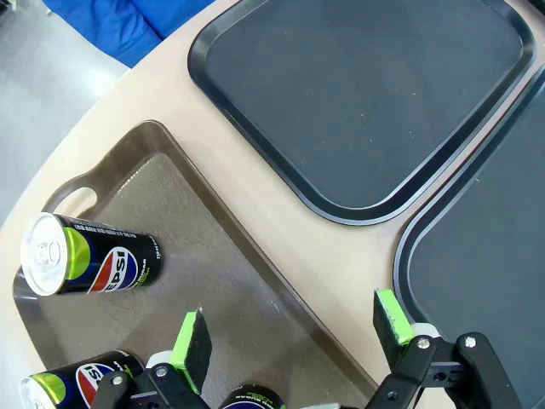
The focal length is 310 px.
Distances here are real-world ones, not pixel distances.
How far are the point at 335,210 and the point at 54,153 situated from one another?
1.082 ft

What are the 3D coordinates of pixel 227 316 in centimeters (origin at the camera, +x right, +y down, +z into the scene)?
(-3.7, 8.9, 24.4)

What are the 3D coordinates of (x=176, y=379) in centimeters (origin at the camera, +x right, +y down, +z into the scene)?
(-3.0, 5.4, 8.5)

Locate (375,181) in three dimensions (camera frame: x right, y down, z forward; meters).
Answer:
(0.084, -0.022, 0.242)

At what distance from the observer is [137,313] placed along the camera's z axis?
257 mm

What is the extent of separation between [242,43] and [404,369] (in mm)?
303

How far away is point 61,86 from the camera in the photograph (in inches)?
45.69

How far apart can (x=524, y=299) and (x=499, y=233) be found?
0.226ft

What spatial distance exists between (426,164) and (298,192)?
0.111 m

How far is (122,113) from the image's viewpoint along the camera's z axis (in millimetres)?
297

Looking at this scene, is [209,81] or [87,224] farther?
[209,81]

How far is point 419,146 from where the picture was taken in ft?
0.786

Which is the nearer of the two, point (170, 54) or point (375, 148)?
point (375, 148)

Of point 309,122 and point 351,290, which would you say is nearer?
point 351,290

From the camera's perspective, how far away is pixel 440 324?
8.53 inches

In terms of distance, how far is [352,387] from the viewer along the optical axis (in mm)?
220

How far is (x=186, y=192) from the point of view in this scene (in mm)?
265

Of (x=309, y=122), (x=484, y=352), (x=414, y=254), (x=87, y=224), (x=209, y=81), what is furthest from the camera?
(x=209, y=81)

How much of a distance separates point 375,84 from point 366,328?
210 millimetres

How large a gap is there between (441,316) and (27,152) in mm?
1667

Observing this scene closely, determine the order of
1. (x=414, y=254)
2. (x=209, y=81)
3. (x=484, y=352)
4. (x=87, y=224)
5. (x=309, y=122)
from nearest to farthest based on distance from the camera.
(x=484, y=352)
(x=87, y=224)
(x=414, y=254)
(x=309, y=122)
(x=209, y=81)

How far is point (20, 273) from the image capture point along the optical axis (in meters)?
0.273

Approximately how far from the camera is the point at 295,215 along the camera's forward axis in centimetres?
25.1
